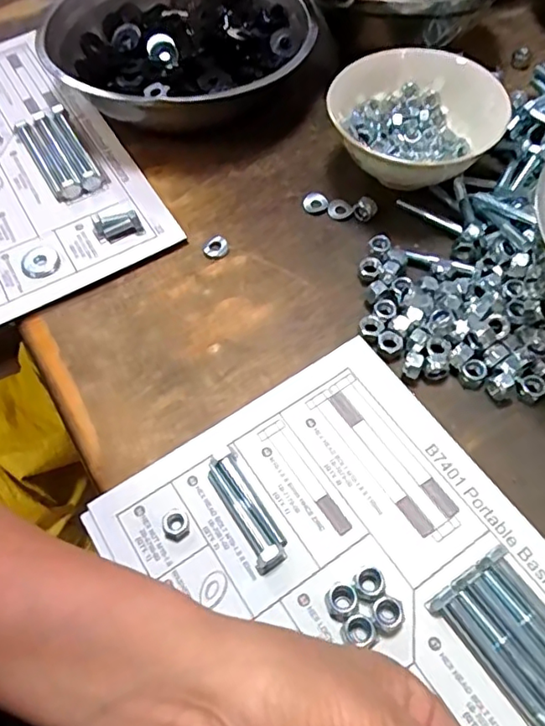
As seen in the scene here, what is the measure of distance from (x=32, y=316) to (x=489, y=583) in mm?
374

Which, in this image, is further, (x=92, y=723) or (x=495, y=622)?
(x=495, y=622)

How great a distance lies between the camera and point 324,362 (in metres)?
0.419

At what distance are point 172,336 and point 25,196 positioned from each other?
0.217m

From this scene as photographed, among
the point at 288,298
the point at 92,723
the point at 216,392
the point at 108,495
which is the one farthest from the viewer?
the point at 288,298

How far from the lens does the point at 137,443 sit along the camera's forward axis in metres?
0.395

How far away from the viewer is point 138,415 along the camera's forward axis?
1.344ft

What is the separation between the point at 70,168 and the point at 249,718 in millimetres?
490

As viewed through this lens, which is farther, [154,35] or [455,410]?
[154,35]

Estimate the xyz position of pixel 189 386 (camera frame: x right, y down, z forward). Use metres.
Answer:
(-0.062, 0.018, 0.422)

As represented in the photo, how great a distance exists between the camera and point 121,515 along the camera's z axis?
36.6 cm

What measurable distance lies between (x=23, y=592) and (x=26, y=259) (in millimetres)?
336

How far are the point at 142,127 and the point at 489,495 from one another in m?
0.442

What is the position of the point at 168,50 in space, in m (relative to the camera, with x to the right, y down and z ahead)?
(-0.113, -0.339, 0.618)

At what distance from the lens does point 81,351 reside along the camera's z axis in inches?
17.04

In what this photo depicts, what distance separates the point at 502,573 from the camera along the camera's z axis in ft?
1.084

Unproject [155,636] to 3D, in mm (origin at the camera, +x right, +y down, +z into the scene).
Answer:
(-41, 96, 199)

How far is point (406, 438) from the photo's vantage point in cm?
38.8

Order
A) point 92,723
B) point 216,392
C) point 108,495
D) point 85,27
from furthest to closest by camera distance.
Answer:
point 85,27, point 216,392, point 108,495, point 92,723

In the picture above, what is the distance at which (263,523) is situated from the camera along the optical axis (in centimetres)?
35.7

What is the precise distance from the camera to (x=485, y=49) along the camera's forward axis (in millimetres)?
655

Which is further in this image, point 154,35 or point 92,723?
point 154,35

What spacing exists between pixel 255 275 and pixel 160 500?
0.662 feet
